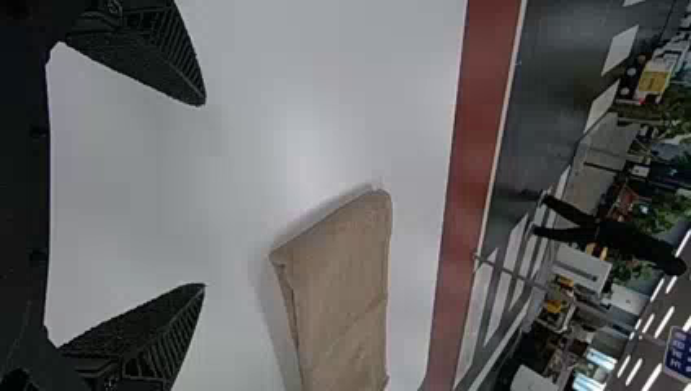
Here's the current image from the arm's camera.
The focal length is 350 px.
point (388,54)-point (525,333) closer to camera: Point (388,54)
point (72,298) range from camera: 24.2 centimeters
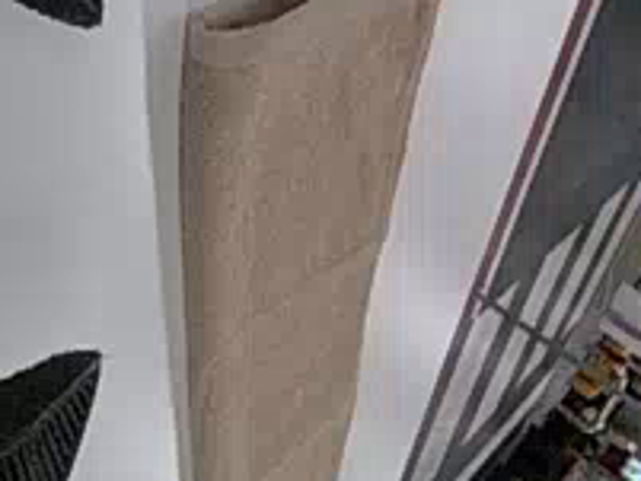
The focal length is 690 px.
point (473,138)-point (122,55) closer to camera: Point (122,55)
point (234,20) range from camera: 28.6 centimeters
